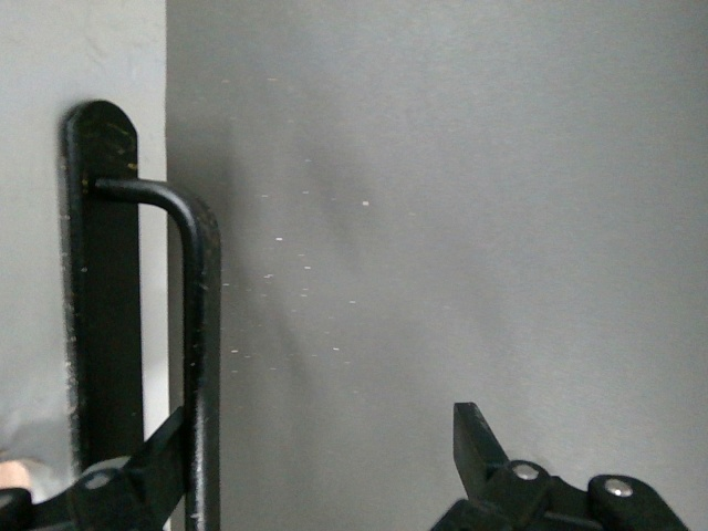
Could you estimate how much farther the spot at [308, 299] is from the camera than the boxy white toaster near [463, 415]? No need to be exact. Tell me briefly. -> I can't answer that: there isn't a boxy white toaster in the photo.
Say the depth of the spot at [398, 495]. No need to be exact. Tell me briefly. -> Maybe 29 cm.
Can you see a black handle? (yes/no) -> yes
